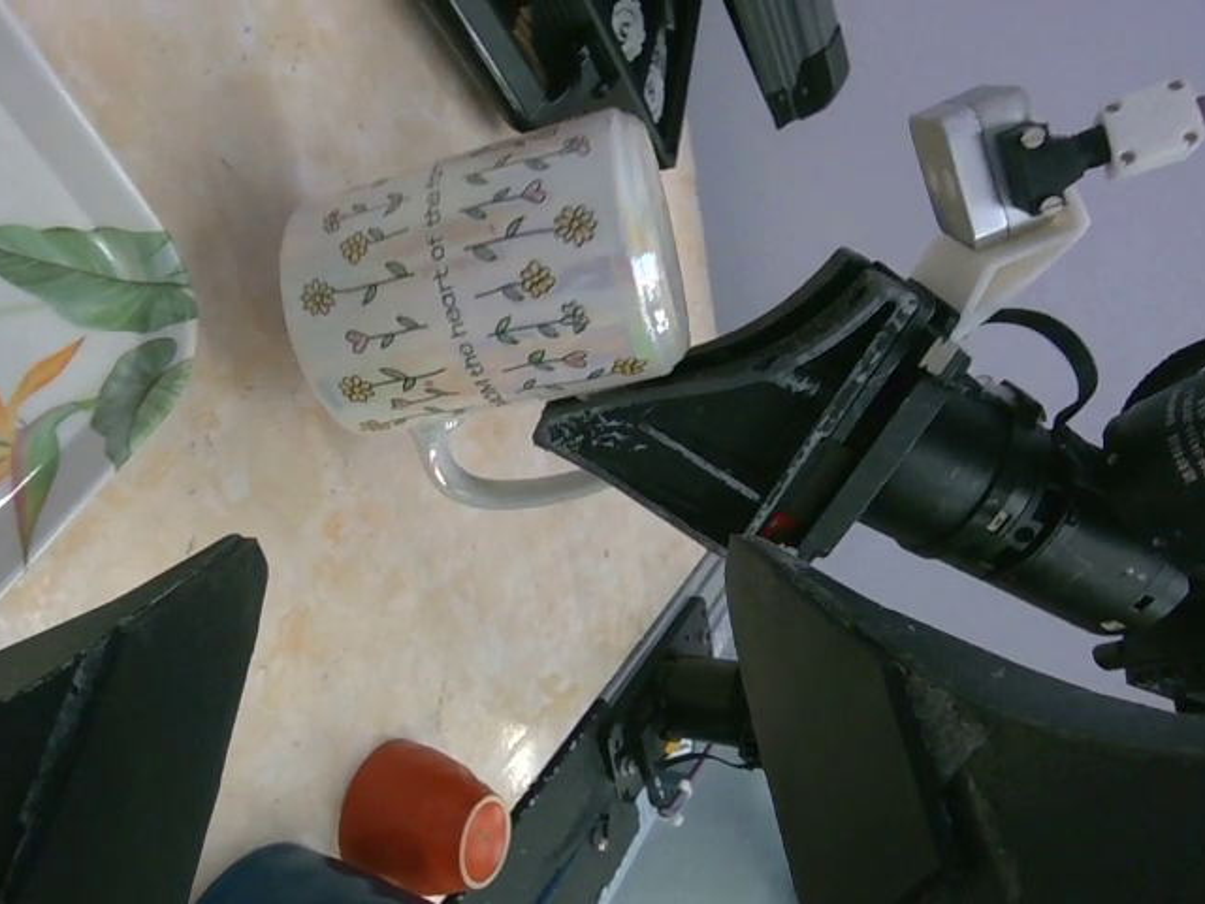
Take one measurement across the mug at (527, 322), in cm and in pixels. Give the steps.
Real size: about 12.3 cm
Edge pixels: (314, 390), (679, 275)
Size in the image = sqrt((679 - 314)^2 + (390 - 275)^2) = 383 px
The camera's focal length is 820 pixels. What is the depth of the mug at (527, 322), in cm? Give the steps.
Distance = focal length * real size / size in the image = 820 * 12.3 / 383 = 26.3 cm
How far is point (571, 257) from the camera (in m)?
0.234
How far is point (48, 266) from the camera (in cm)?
24.6
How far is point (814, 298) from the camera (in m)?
0.274
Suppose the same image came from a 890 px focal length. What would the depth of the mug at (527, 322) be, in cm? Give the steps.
Distance = focal length * real size / size in the image = 890 * 12.3 / 383 = 28.6 cm
